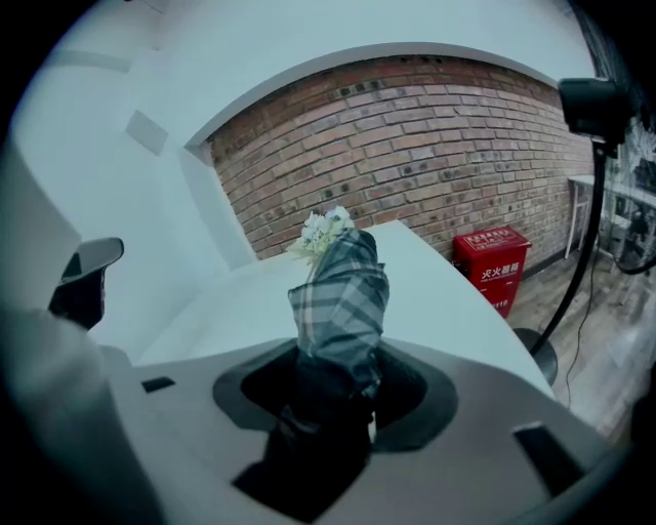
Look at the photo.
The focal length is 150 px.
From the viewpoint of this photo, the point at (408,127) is 510 mm away.
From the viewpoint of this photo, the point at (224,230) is 682 mm away.
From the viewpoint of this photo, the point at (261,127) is 549 mm away.
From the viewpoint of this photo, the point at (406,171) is 598 mm away.
